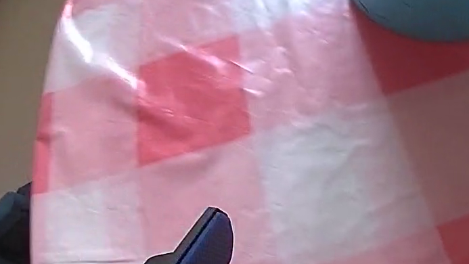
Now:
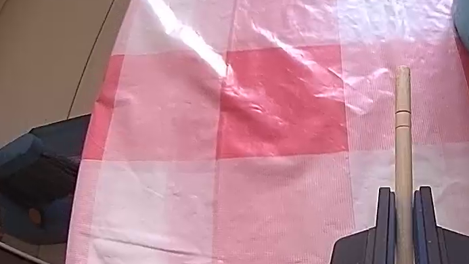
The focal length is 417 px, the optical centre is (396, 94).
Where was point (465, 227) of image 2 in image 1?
[376, 188]
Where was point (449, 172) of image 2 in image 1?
[353, 135]
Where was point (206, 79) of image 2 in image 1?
[123, 96]
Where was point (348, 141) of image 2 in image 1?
[251, 125]
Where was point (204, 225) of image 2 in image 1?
[136, 231]
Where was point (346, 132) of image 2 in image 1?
[248, 116]
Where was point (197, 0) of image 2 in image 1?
[110, 25]
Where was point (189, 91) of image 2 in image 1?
[110, 111]
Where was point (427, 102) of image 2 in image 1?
[324, 71]
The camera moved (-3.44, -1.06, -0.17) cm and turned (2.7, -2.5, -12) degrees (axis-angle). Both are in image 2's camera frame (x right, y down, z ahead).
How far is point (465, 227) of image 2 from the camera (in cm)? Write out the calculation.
Match in image 1: (376, 188)
Lens distortion: too large to triangulate
Depth ≈ 14.9 cm
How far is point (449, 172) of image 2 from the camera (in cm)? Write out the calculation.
Match in image 1: (353, 135)
Lens distortion: small
With the camera's turn undone = (353, 135) rotated by (-2.7, 2.5, 12) degrees = (361, 147)
Parallax in x = 361 − 449 = -88 px
Pixels from centre = 361 − 396 = -35 px
Depth = (focal length × move right − pixels from centre × move ahead) / parallax = (417 × (-3.44) − (-35) × (-0.17)) / (-88) = (-1434.48 − 5.95) / (-88) = -1440.43 / (-88) = 16.4 cm
